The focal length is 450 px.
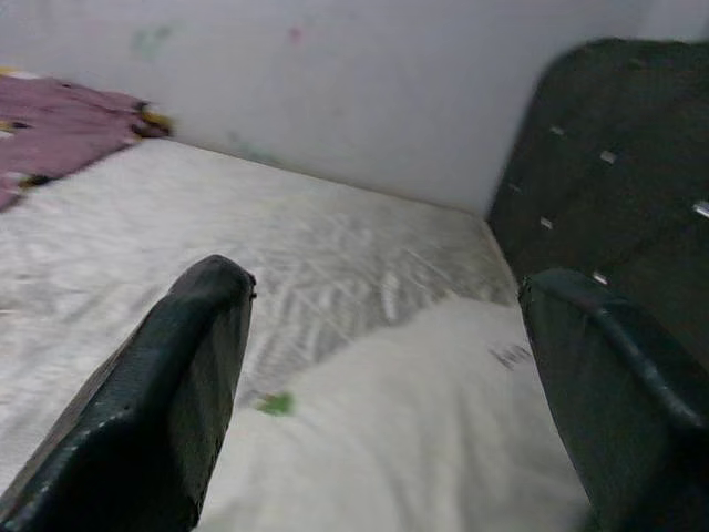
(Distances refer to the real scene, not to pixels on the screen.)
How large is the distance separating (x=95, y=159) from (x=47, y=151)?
3.96 inches

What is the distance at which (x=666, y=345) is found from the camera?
6.6cm

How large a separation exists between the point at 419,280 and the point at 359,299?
169 mm

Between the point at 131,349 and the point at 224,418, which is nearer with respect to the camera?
the point at 131,349

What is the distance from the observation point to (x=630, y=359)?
0.216 feet

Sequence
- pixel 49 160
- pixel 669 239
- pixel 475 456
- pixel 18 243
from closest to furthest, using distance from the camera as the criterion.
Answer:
pixel 475 456
pixel 669 239
pixel 18 243
pixel 49 160

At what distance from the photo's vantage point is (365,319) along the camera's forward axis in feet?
2.65

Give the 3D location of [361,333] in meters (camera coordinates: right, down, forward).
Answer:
(0.015, 0.119, 0.774)

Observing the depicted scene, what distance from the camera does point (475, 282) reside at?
1016 mm

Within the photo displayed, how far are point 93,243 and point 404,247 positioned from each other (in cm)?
65.2

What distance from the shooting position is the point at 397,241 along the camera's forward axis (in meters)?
1.11

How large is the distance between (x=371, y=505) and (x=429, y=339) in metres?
0.22

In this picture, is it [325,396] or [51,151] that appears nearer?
[325,396]

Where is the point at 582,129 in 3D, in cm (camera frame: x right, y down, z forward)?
(46.7, -27.3, 91.8)

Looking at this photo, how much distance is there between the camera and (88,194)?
97.0cm

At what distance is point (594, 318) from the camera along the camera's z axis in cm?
7.4

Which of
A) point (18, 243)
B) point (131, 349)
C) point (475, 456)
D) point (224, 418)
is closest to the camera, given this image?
point (131, 349)

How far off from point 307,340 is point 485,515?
1.388ft

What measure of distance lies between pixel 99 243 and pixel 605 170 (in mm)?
925

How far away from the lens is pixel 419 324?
1.902 ft

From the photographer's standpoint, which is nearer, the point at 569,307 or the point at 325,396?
the point at 569,307

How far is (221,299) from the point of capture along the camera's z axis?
0.08m

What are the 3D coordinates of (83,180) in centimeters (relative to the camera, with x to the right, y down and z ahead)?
(-60.7, -18.7, 102.0)
